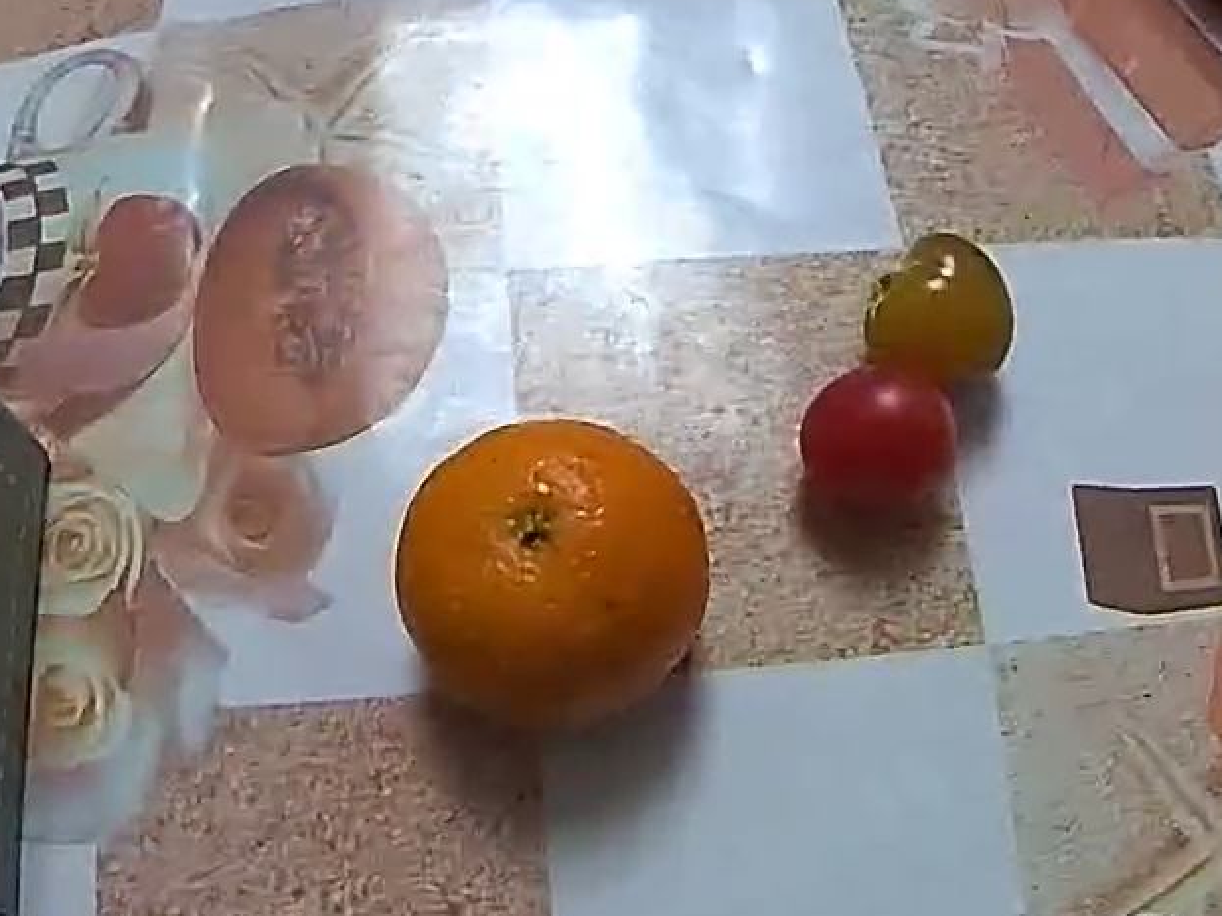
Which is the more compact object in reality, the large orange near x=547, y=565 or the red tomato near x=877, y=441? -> red tomato
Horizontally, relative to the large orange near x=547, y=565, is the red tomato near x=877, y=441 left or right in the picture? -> right
